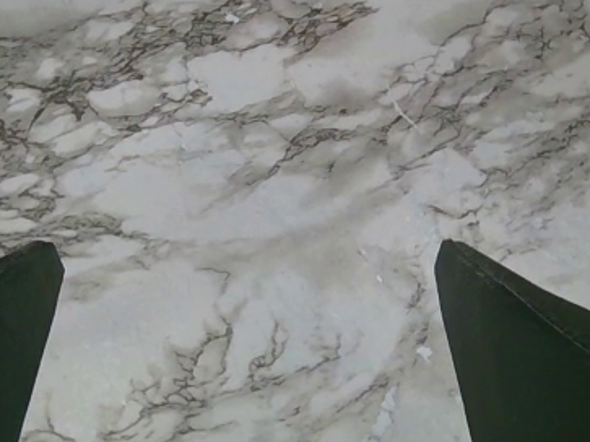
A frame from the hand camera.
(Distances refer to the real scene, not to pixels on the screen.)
d(the spot at column 169, row 33, the spot at column 223, row 182)	102 mm
direct distance the spot at column 563, row 199–the spot at column 408, row 210	93 mm
the spot at column 223, row 182 z-depth	350 mm
depth reading for the spot at column 169, row 33	375 mm
Euclidean distance the spot at column 454, row 233 to the spot at column 368, row 346	81 mm
the spot at column 368, row 346 distance to camera	331 mm
the spot at column 543, row 5 observed depth	413 mm
